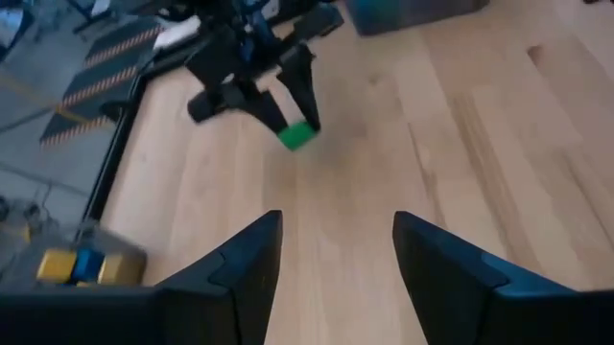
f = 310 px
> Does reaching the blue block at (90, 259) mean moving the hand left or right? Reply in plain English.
Left, as far as I can tell.
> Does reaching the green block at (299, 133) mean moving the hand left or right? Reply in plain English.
Left, as far as I can tell.
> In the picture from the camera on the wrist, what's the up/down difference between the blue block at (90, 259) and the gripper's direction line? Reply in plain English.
Approximately 7.6 in down.
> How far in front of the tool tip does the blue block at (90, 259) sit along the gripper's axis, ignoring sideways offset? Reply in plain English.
Still 10.1 in.
